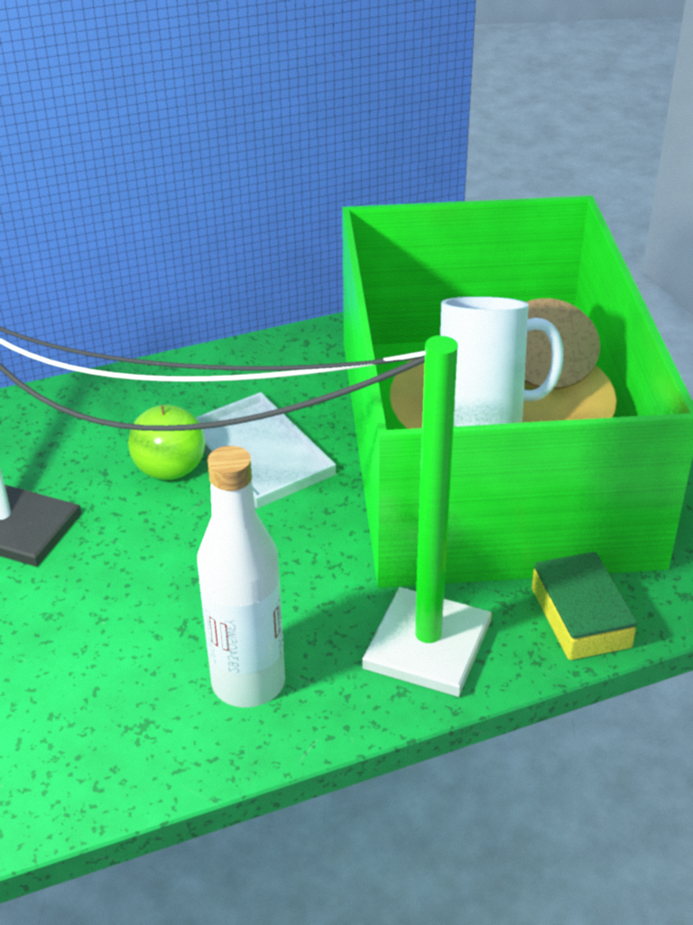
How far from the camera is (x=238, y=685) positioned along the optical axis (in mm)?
999

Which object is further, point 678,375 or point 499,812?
point 499,812

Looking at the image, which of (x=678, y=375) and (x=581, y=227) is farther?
(x=581, y=227)

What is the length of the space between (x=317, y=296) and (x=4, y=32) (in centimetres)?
53.0

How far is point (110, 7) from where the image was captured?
4.467 ft

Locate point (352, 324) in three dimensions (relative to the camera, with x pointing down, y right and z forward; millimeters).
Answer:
(-135, 6, 1252)

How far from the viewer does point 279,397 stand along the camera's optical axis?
4.386 feet

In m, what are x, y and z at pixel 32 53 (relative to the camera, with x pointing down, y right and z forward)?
(-0.436, -0.336, 1.359)

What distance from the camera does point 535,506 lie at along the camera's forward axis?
3.513ft

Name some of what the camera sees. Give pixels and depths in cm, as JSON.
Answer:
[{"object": "mug", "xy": [494, 358], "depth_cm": 108.4}, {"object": "tray", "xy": [269, 449], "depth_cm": 126.4}]

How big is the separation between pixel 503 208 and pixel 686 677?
0.833m

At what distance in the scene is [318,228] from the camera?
1.625 m

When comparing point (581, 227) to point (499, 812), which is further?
point (499, 812)

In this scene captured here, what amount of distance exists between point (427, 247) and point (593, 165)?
1875 millimetres

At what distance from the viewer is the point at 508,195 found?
2.956 meters

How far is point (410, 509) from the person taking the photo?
1062 millimetres

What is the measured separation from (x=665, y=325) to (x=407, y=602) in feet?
5.272

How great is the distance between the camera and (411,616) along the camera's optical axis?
3.510 feet
